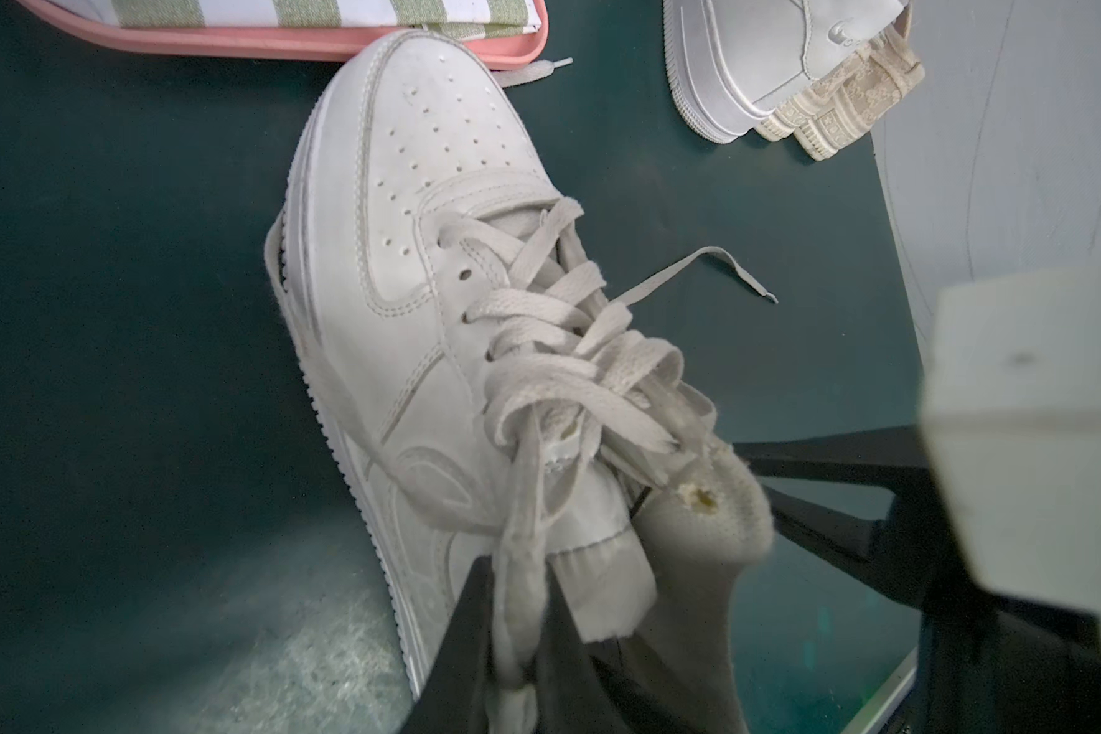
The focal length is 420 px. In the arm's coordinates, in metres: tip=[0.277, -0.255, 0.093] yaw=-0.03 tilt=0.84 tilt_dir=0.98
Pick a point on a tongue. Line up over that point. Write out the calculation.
Tongue: pixel (594, 557)
Where the gripper would land: (410, 530)
Error right in the image ~ 0.011 m
Error up in the image ~ 0.008 m (as if seen from straight overhead; perspective puts the point's pixel below the landing spot)
Image right, in the arm's axes = (cos(yaw), sin(yaw)) = (cos(-0.03), sin(-0.03)) = (1.000, -0.030)
Image up, in the arm's axes = (-sin(yaw), cos(yaw)) = (0.030, 1.000)
Move = error right * image right + error up * image up = 0.011 * (1.000, -0.030) + 0.008 * (0.030, 1.000) = (0.011, 0.008) m
New position = tip + move = (0.277, -0.255) + (0.011, 0.008) = (0.288, -0.247) m
Distance to move = sqrt(0.011**2 + 0.008**2) = 0.014 m
Lined up before the move (within 0.02 m)? 0.014 < 0.02, so yes
